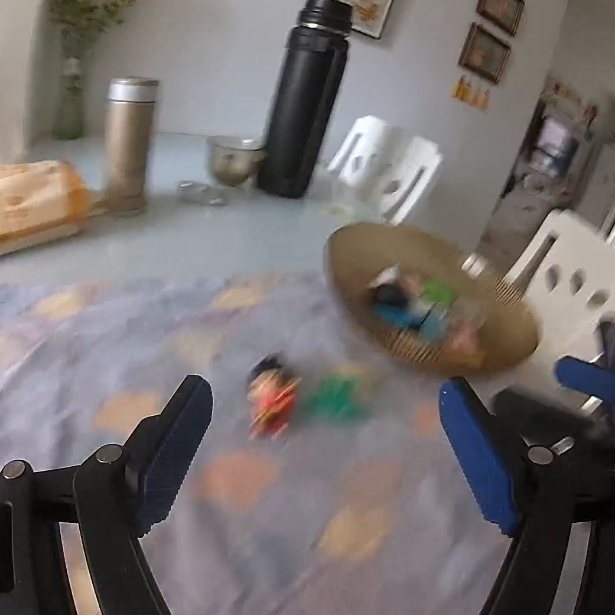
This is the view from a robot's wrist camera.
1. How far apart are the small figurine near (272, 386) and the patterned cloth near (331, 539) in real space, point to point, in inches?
Around 4.8 in.
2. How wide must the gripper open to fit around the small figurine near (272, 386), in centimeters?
Around 3.8 cm.
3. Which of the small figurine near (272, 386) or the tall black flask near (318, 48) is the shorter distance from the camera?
The small figurine.
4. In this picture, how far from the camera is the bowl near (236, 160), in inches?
Around 24.1 in.
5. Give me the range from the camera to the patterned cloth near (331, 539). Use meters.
Around 0.196 m.
